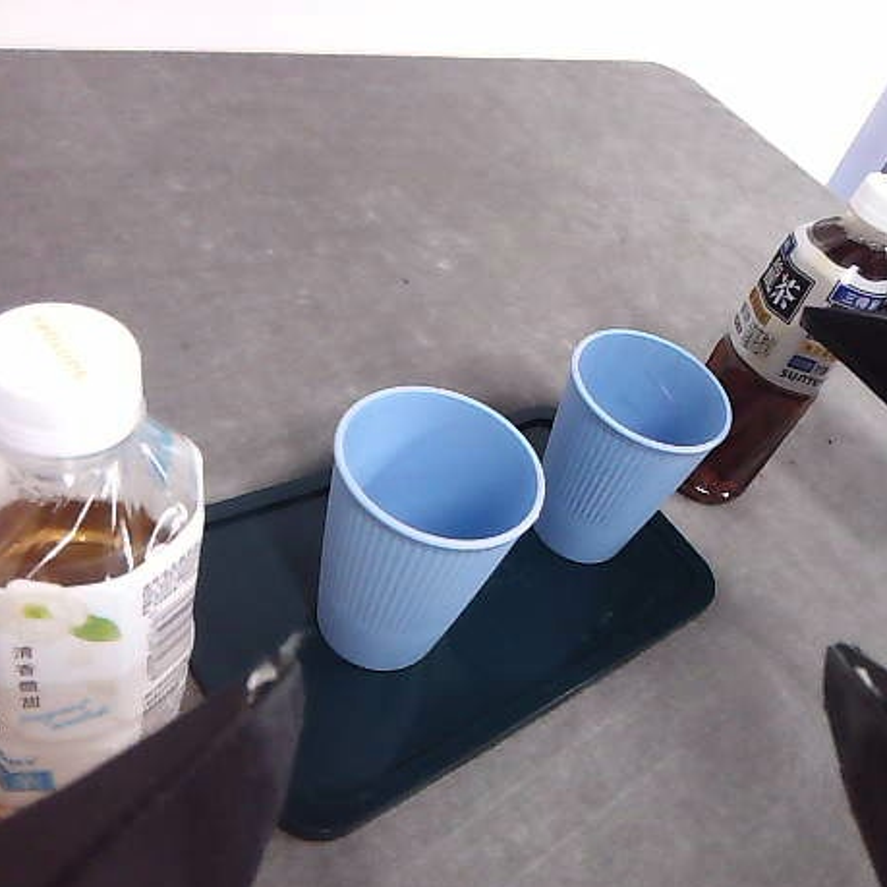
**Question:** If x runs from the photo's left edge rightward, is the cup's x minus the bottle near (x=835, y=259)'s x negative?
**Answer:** yes

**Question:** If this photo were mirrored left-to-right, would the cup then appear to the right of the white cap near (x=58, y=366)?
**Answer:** no

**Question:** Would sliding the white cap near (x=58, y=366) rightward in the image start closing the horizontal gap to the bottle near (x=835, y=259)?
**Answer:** yes

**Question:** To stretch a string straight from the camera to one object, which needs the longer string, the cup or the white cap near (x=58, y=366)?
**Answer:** the cup

